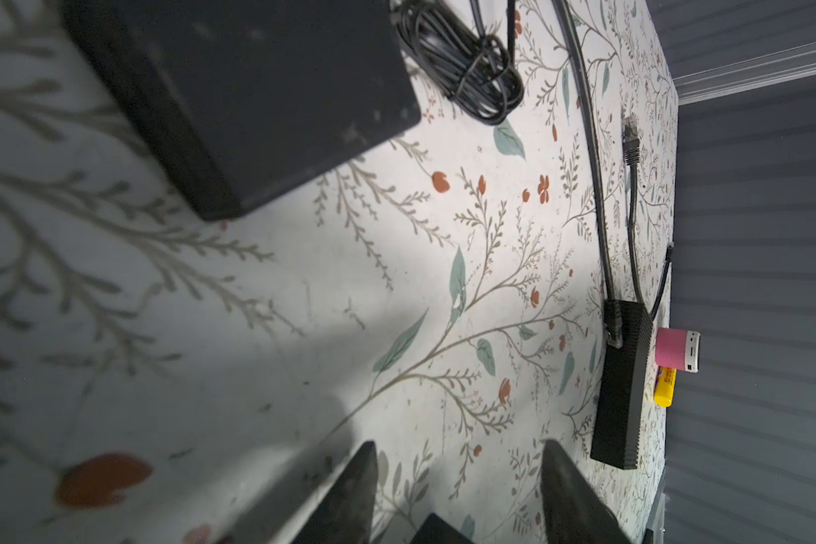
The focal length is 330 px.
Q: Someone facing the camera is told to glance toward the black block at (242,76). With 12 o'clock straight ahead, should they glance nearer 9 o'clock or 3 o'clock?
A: 3 o'clock
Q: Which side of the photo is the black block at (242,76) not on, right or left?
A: right
